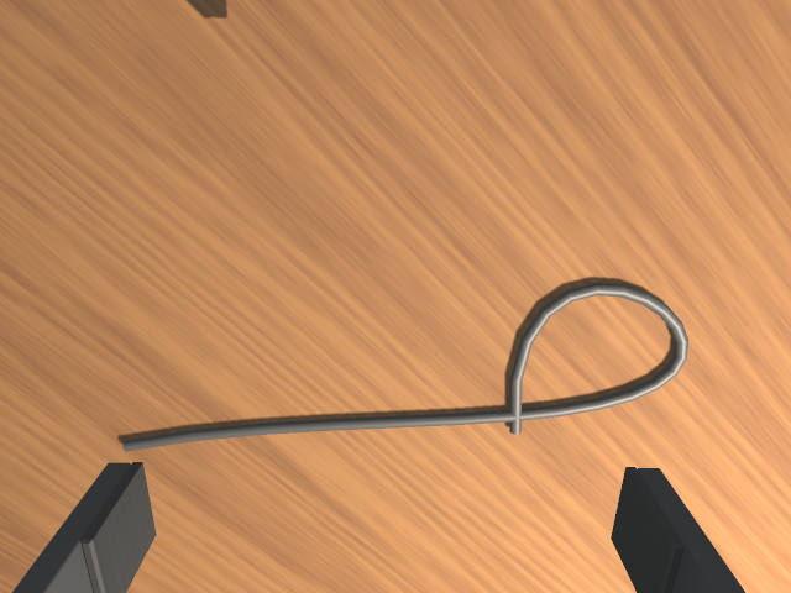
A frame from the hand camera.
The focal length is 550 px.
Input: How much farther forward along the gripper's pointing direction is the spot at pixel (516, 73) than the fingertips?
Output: approx. 16.8 cm
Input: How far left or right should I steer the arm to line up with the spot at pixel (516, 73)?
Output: right by 5.8 cm
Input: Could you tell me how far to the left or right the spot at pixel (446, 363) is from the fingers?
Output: right by 3.1 cm
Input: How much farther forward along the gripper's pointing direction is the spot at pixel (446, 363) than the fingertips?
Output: approx. 16.6 cm
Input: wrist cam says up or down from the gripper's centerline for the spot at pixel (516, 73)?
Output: up
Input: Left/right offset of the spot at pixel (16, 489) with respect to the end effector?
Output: left by 22.3 cm
